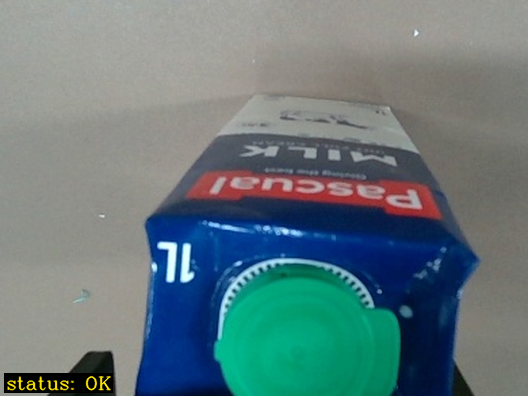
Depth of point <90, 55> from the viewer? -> 287 mm
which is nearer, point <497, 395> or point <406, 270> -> Point <406, 270>
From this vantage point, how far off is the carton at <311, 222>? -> 108 mm
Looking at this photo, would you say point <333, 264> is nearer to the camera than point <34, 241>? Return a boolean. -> True
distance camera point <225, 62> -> 281 mm
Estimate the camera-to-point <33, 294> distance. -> 339 mm
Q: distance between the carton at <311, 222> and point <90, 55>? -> 223 mm
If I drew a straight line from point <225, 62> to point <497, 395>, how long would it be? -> 270 mm
